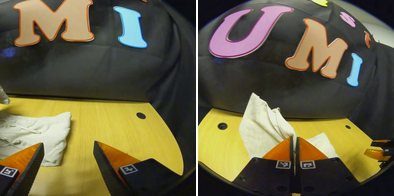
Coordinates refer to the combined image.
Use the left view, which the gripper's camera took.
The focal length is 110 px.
[request] Is the yellow table at 106,124 farther from the camera than the surface at 74,105, or is it the other way around?
[reply] the surface at 74,105
[request] I'd like to know which is nearer the camera: the black cloth wall at 70,74 or the surface at 53,156.
[reply] the surface at 53,156
[request] What's the camera's distance to the surface at 56,119, in meters?
[reply] 0.359 m
[request] Need depth of the surface at 116,124 from the camera. Give it in meters.
[reply] 0.449 m
[request] Please report the distance between the lens and the surface at 153,96. Give it in meters.
[reply] 0.634 m
[request] Where along the depth axis is the surface at 27,33, counting from the camera, in meters?
[reply] 0.305 m
[request] From this vantage point, how far off is the surface at 63,167, in meters?
[reply] 0.224 m
